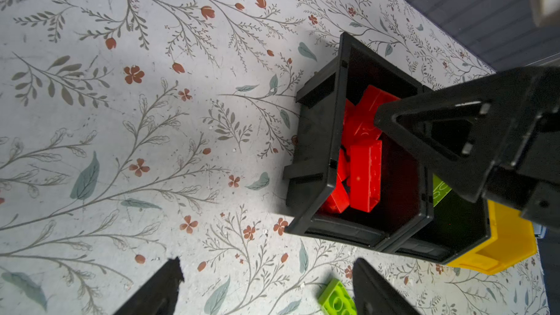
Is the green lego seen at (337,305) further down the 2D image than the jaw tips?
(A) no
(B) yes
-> (B) yes
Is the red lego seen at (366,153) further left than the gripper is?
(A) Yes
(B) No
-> (B) No
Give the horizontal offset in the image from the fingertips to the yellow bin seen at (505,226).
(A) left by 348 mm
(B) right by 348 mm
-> (B) right by 348 mm
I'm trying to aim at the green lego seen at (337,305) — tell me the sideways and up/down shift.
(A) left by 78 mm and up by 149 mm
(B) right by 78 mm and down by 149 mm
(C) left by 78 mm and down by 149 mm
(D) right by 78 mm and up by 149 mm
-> (B) right by 78 mm and down by 149 mm
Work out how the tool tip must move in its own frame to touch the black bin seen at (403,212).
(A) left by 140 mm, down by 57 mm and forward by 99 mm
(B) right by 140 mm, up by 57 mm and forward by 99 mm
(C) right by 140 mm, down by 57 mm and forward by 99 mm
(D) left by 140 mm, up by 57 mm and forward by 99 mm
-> (C) right by 140 mm, down by 57 mm and forward by 99 mm
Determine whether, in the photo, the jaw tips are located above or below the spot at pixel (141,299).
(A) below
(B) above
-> (B) above
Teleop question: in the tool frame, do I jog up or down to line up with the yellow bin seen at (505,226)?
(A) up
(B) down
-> (B) down
